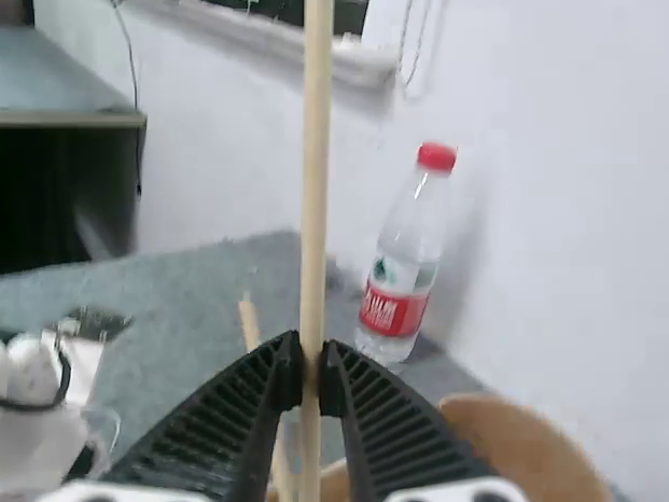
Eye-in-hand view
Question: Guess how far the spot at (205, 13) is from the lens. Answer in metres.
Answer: 0.700 m

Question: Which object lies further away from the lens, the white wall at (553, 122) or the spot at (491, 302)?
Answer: The spot at (491, 302)

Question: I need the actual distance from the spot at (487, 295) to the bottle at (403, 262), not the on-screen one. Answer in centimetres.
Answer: 9.9 cm

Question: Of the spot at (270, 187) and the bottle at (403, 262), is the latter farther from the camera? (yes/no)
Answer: No

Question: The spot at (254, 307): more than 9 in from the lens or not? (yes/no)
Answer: Yes

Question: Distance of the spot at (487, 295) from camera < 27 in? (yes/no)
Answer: Yes

